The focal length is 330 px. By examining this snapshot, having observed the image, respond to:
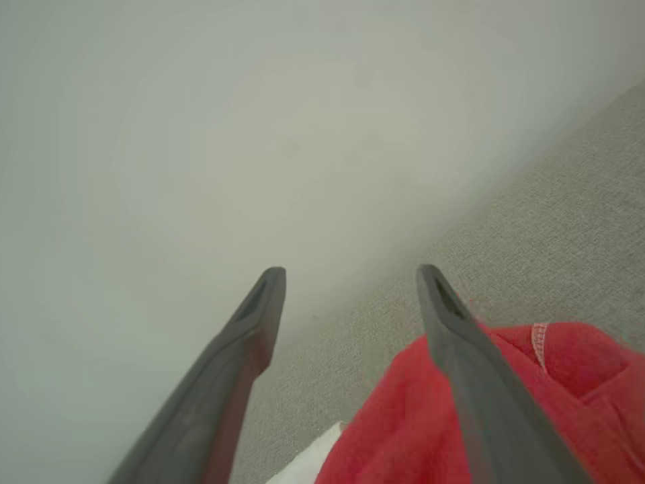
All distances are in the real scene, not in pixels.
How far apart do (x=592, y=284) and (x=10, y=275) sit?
0.55 meters

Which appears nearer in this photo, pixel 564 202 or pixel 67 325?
pixel 564 202

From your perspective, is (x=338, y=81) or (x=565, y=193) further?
(x=338, y=81)

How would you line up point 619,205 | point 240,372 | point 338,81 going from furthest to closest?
point 338,81
point 619,205
point 240,372

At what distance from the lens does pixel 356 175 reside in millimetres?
365

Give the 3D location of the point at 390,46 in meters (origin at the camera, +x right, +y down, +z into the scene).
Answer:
(0.065, -0.183, 0.313)

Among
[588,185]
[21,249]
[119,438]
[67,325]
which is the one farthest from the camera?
[119,438]

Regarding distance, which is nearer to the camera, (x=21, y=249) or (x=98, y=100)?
(x=98, y=100)

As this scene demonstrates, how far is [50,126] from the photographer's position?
1.093 ft

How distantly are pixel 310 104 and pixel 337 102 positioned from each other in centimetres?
2.7

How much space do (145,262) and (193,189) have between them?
0.360 ft

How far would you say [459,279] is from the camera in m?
0.23

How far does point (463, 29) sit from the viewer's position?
1.008ft

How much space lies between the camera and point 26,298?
411mm

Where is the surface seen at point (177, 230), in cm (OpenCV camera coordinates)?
(-15.8, -1.2, 38.4)

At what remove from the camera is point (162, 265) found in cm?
40.2

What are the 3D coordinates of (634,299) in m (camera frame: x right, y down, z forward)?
(0.151, 0.027, 0.136)

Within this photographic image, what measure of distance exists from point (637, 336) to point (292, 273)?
0.34 m

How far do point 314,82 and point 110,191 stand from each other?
23.3 cm

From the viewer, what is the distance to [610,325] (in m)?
0.14

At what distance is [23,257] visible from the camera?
38.9 centimetres

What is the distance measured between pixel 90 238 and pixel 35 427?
0.36m

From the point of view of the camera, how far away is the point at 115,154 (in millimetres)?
347
